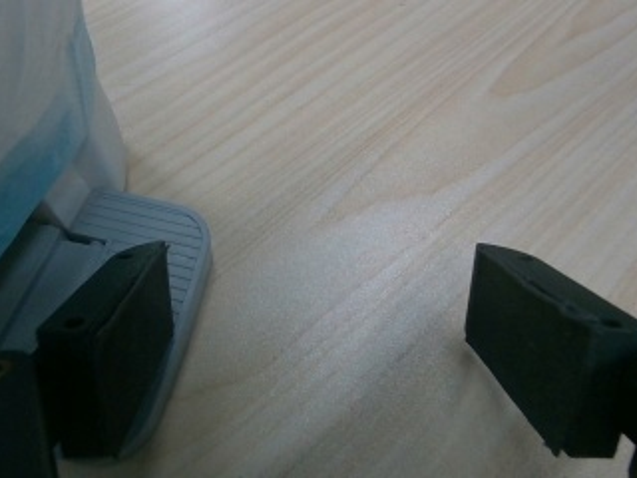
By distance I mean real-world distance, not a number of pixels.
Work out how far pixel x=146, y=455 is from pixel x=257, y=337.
Best guess: 3.9 cm.
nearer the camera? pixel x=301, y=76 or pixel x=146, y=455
Pretty sure it's pixel x=146, y=455.
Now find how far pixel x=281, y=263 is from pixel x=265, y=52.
About 10.7 cm.
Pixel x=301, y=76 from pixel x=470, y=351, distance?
roughly 12.4 cm
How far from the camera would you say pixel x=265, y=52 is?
That's 18.7 cm.
